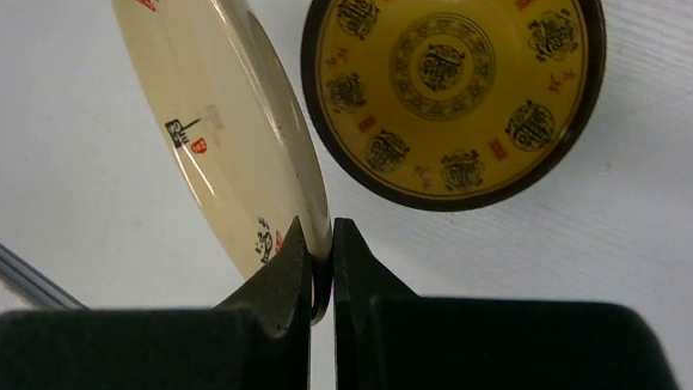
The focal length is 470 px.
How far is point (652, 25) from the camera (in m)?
0.213
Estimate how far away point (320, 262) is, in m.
0.118
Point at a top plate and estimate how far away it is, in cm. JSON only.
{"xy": [206, 61], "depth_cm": 18.0}
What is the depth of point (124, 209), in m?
0.390
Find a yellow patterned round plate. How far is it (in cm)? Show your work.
Location: (455, 32)
Edges: (302, 53), (605, 53)
Apparent span = 605 - 302 = 303 px
True span: about 14.9 cm
Depth = focal length * true span / apparent span = 470 * 14.9 / 303 = 23.1 cm
